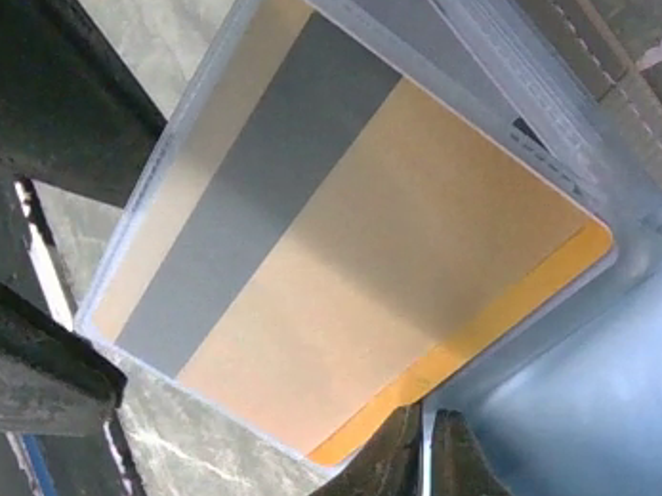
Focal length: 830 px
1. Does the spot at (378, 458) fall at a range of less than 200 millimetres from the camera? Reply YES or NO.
YES
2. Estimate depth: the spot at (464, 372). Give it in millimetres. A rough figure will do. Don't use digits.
one hundred thirty-four millimetres
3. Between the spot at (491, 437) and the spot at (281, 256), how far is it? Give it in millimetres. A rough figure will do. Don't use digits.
forty-seven millimetres
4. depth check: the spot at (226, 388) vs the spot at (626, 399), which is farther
the spot at (226, 388)
